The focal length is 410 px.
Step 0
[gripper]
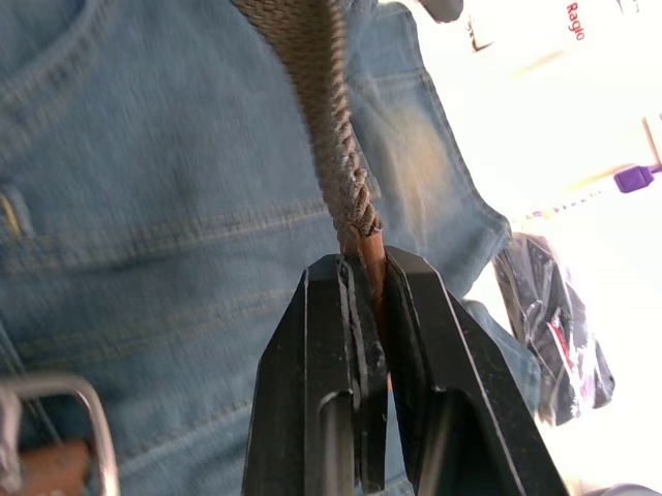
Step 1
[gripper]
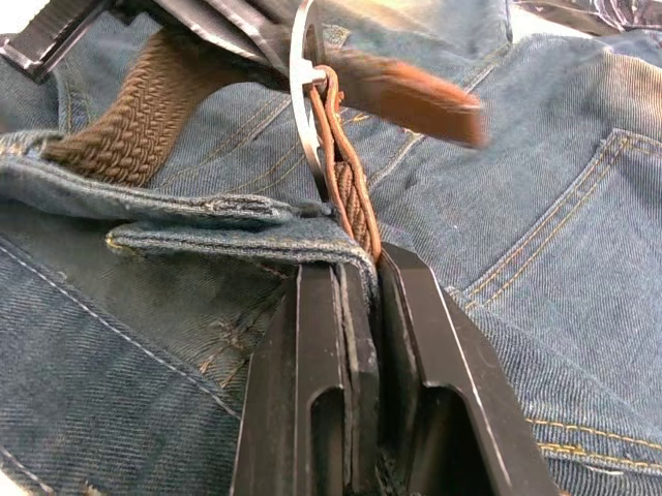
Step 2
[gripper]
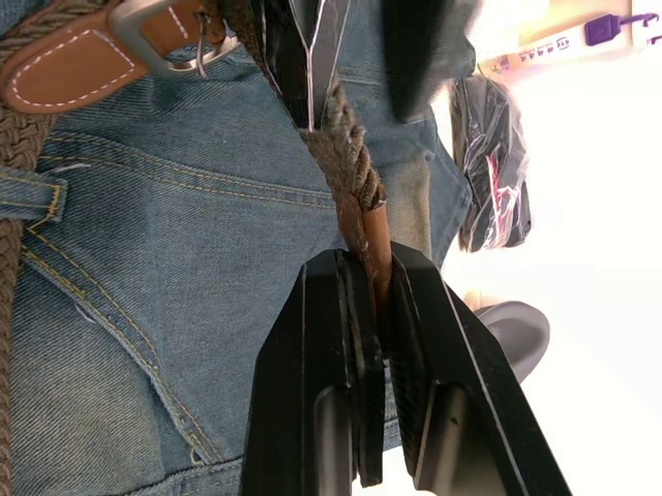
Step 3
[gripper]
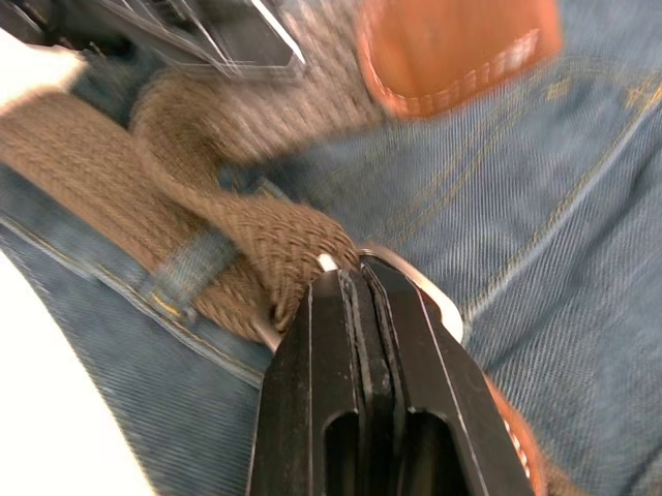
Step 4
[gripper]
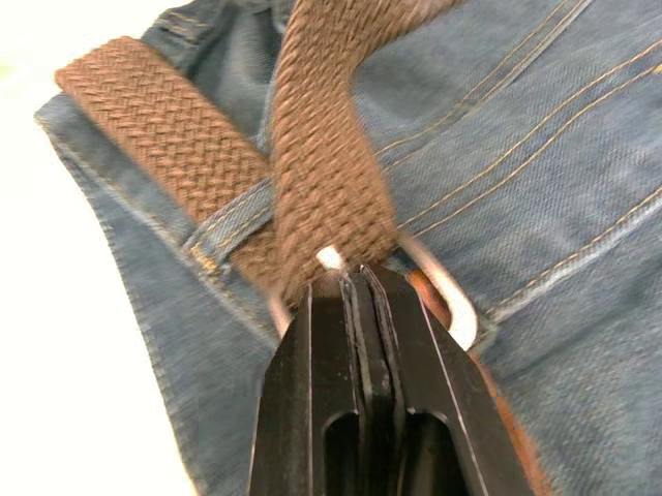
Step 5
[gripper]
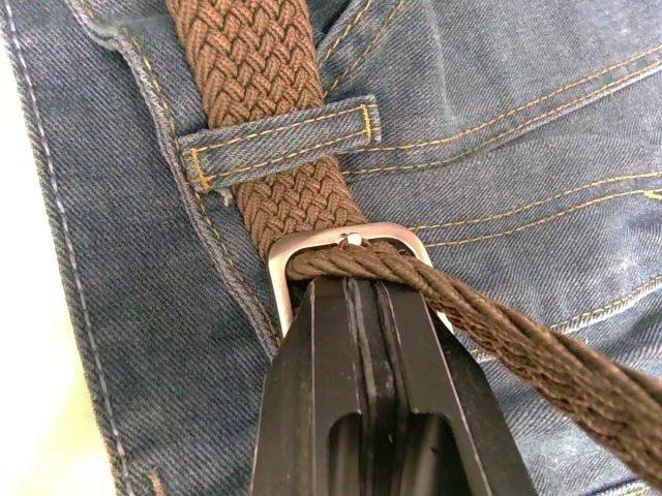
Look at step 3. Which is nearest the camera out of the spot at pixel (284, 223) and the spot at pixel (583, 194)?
The spot at pixel (284, 223) is nearer.
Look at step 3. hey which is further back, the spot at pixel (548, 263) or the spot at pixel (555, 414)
That's the spot at pixel (548, 263).
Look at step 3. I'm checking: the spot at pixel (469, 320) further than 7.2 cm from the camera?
Yes.
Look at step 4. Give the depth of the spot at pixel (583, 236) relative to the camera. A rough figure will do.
Around 12 cm.
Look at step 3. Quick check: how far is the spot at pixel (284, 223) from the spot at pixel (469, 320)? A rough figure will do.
6 cm
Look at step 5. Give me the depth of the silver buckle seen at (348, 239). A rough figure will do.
Looks like 9 cm.
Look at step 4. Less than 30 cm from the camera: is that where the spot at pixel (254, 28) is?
Yes.
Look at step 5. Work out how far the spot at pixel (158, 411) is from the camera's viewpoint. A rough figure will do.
Roughly 9 cm.
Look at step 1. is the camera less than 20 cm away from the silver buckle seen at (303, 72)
Yes.
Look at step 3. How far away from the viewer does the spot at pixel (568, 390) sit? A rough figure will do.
11 cm from the camera.
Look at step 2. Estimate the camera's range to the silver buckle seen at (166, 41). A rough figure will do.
The depth is 11 cm.
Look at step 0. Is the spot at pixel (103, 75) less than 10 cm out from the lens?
No.
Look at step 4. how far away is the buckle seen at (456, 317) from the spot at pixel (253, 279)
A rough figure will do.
I'd say 6 cm.
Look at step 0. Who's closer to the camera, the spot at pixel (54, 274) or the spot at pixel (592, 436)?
The spot at pixel (54, 274) is the nearer one.
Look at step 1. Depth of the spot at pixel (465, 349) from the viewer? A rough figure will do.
Around 6 cm.
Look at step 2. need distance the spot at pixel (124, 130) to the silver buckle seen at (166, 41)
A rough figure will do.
That's roughly 6 cm.
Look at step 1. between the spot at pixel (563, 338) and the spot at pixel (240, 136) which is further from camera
the spot at pixel (240, 136)
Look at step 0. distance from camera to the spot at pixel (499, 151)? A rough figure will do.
Its depth is about 48 cm.
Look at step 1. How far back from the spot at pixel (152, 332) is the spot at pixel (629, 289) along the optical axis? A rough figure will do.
Around 5 cm deeper.
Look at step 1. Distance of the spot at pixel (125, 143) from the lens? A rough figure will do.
Looks like 13 cm.
